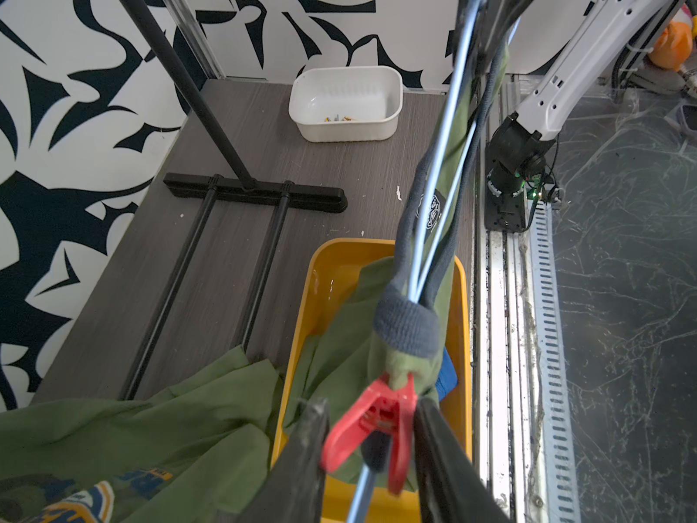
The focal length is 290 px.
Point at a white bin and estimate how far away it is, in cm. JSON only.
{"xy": [360, 93], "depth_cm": 71.3}
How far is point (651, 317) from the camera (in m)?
0.47
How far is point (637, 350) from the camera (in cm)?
45.3
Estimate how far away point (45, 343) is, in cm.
51.1
